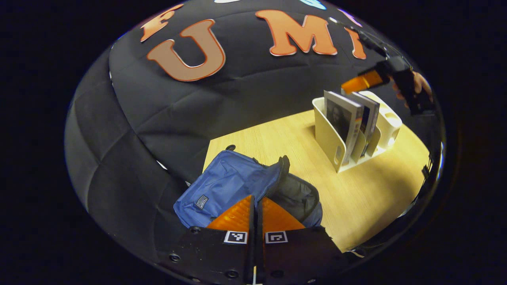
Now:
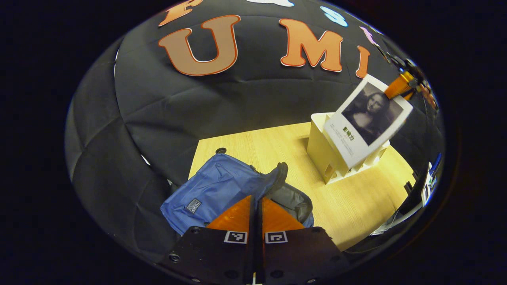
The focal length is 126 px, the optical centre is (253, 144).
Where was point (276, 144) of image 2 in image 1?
[283, 135]
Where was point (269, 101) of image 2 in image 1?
[269, 94]
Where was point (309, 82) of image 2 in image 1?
[307, 68]
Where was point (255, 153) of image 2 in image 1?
[263, 147]
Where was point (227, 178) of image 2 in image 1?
[232, 173]
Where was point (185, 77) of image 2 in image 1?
[182, 84]
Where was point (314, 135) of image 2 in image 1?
[319, 122]
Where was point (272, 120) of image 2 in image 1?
[277, 112]
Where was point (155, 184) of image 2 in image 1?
[173, 186]
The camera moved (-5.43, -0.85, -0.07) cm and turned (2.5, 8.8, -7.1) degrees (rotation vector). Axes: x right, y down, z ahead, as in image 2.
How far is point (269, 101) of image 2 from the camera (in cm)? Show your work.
Same point in image 1: (269, 94)
Lens distortion: too large to triangulate
Depth ≈ 57.9 cm
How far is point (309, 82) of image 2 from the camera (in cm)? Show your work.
Same point in image 1: (307, 68)
Lens distortion: too large to triangulate
Depth ≈ 50.6 cm
